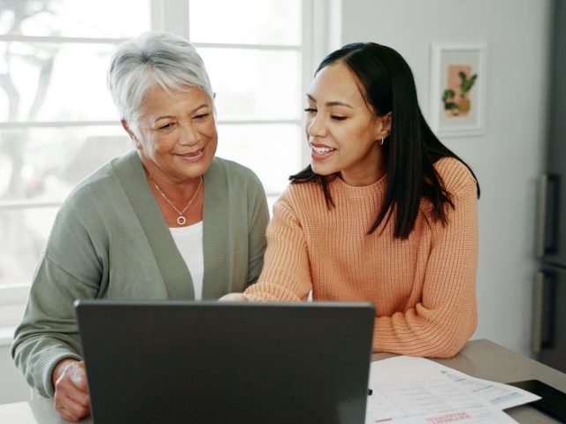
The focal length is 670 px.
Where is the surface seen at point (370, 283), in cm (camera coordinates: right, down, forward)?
(20, 17, 154)

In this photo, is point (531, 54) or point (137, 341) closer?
point (137, 341)

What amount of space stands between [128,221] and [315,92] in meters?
0.51

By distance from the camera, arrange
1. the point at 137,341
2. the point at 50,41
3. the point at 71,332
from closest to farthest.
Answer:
the point at 137,341 → the point at 71,332 → the point at 50,41

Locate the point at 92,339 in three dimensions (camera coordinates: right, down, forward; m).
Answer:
(-0.23, 0.15, 0.79)

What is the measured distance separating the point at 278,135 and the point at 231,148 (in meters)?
0.21

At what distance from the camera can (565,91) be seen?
274 cm

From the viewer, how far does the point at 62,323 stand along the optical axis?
1.37m

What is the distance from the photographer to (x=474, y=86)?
2.78m

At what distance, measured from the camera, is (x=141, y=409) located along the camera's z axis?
83 centimetres

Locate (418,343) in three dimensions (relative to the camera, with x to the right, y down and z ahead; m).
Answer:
(0.27, 0.26, 1.33)

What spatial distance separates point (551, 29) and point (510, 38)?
0.20 m

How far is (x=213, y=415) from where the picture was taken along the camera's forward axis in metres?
0.83

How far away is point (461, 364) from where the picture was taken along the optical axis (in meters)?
1.30

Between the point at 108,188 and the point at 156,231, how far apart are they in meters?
0.14

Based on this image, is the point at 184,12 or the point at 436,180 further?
the point at 184,12

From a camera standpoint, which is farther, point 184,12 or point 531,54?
point 531,54

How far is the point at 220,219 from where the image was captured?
1578mm

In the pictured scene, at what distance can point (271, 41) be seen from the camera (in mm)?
2633

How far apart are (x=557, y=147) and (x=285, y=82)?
3.83 ft

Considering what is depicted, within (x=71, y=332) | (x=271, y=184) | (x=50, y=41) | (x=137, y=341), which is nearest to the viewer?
(x=137, y=341)

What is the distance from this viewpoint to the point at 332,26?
258 centimetres

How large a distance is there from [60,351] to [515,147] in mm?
2256
